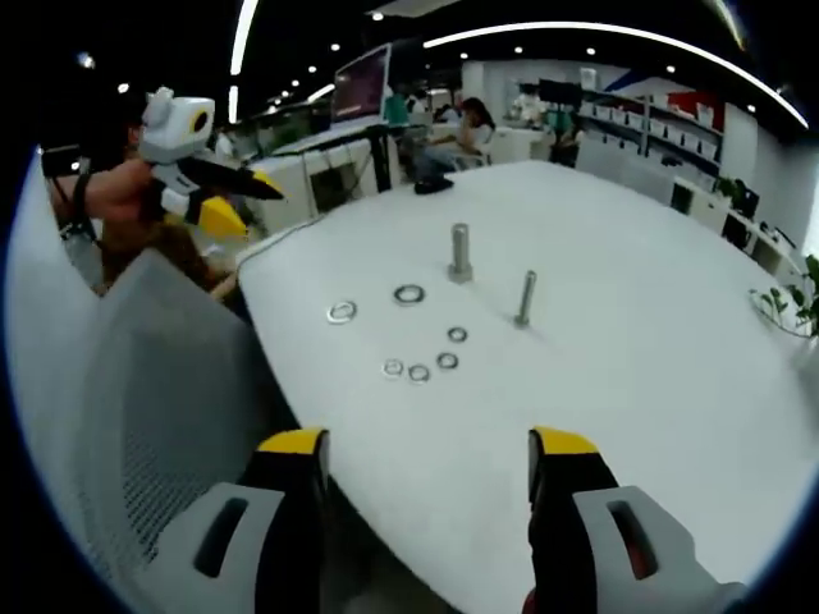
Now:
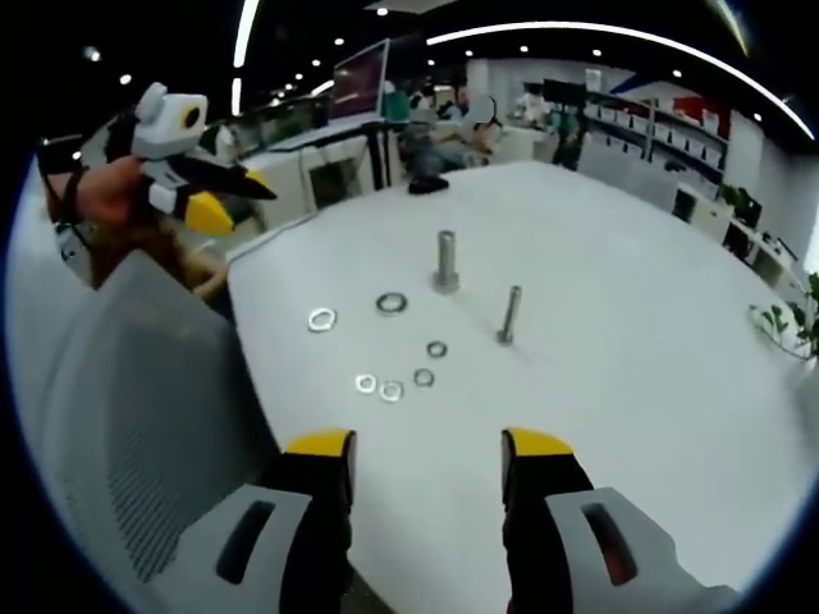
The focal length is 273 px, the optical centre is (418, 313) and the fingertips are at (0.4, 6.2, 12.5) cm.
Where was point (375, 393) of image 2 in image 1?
[400, 377]
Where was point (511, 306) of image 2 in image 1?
[526, 292]
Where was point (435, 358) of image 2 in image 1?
[456, 342]
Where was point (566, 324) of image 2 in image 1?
[577, 306]
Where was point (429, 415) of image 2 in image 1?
[452, 397]
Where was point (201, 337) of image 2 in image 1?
[217, 334]
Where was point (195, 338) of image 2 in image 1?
[211, 335]
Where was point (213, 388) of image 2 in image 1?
[234, 382]
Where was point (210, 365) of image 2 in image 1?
[227, 360]
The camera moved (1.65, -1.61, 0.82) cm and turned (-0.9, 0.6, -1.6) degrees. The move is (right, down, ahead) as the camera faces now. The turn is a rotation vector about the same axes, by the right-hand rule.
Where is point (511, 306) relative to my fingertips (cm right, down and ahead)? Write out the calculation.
Same point in image 1: (526, 292)
Lens distortion: too large to triangulate
Depth ~ 22.5 cm
Right of the camera ~ 8.0 cm
Down from the camera ~ -0.6 cm
Offset = (right, down, depth) - fingertips = (8.0, -0.6, 22.5) - (0.4, 6.2, 12.5) = (7.6, -6.8, 10.0) cm
Is that point where the fingertips would close? no
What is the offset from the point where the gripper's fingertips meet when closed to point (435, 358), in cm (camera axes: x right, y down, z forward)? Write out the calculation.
Same point in image 1: (456, 342)
Lens distortion: small
With the camera's turn undone = (456, 342) rotated by (0.9, -0.6, 1.6) degrees = (452, 339)
Disparity in y = 339 - 358 = -19 px
Pixels from centre = 339 - 313 = 26 px
Depth = (focal length * move down - pixels from centre * move ahead) / disparity = (273 * (-1.61) - 26 * 0.82) / (-19) = (-439.53 - 21.32) / (-19) = -460.85 / (-19) = 24.3 cm
Right of the camera = (x - centre x) * depth / focal length = (435 - 418) * 24.3 / 273 = 1.5 cm
Down from the camera = (y - centre y) * depth / focal length = (358 - 313) * 24.3 / 273 = 4.0 cm
Offset = (right, down, depth) - fingertips = (1.5, 4.0, 24.3) - (0.4, 6.2, 12.5) = (1.1, -2.2, 11.8) cm
Is that point where the fingertips would close? no
